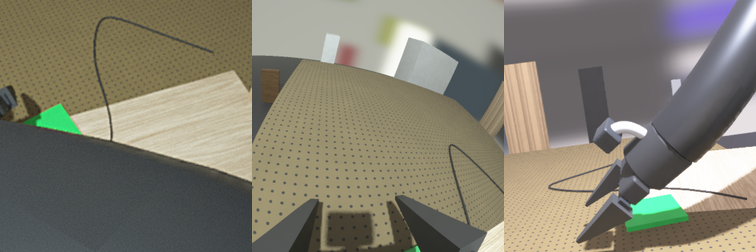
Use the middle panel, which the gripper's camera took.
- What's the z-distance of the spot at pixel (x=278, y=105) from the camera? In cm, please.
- roughly 21.5 centimeters
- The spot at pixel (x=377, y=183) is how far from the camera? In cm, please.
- roughly 17.5 centimeters
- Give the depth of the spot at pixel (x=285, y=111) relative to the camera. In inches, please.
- roughly 8.3 inches
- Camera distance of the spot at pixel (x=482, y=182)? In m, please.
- roughly 0.265 meters
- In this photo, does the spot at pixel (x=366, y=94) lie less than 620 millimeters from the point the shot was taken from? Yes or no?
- yes
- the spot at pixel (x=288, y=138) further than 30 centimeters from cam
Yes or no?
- no
